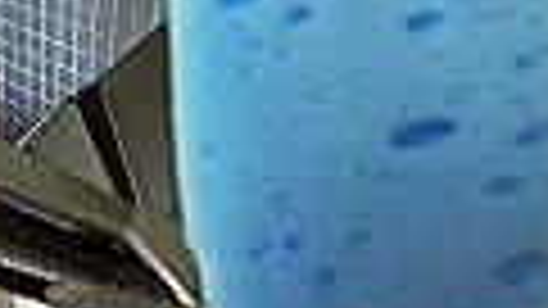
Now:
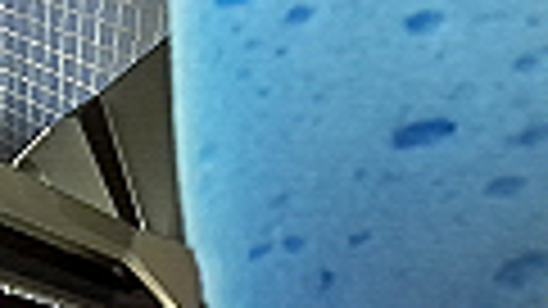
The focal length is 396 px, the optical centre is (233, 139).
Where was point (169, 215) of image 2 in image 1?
[168, 195]
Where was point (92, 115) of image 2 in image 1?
[92, 105]
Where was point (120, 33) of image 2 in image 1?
[115, 21]
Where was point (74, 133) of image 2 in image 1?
[74, 121]
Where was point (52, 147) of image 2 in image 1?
[51, 133]
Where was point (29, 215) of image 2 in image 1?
[32, 194]
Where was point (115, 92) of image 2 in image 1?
[112, 79]
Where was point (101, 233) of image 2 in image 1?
[102, 210]
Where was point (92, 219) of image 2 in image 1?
[92, 197]
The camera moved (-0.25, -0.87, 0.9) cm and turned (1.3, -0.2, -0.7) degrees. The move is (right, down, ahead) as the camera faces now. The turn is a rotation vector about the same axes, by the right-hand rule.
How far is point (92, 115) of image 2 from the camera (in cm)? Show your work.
Same point in image 1: (92, 105)
Lens distortion: small
With the camera's turn undone = (92, 105) rotated by (-1.3, 0.2, 0.7) degrees = (94, 112)
Parallax in y = 112 − 115 = -3 px, too small to triangulate
Estimated depth ≈ 56.5 cm
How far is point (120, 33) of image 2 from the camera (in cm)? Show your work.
Same point in image 1: (115, 21)
Lens distortion: small
With the camera's turn undone = (115, 21) rotated by (-1.3, 0.2, 0.7) degrees = (119, 29)
Parallax in y = 29 − 33 = -4 px, too small to triangulate
Estimated depth ≈ 81.9 cm
